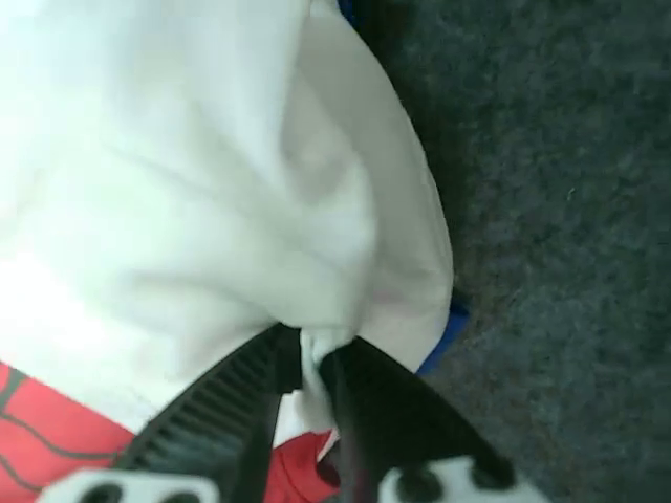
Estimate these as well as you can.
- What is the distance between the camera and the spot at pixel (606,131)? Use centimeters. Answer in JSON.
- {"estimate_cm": 17}
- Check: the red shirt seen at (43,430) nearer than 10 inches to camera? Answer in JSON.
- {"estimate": true}
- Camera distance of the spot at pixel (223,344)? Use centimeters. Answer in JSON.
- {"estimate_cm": 13}
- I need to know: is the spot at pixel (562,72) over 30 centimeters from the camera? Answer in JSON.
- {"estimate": false}
